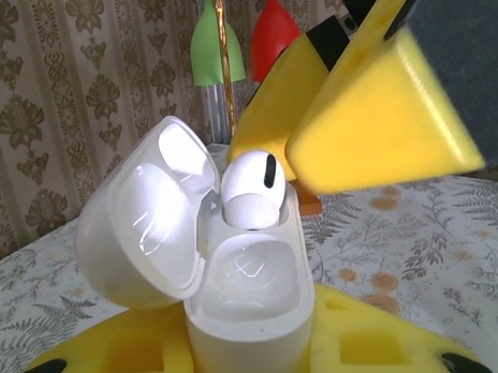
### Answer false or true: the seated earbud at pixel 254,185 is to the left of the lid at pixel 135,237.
false

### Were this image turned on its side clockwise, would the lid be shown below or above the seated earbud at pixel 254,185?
above

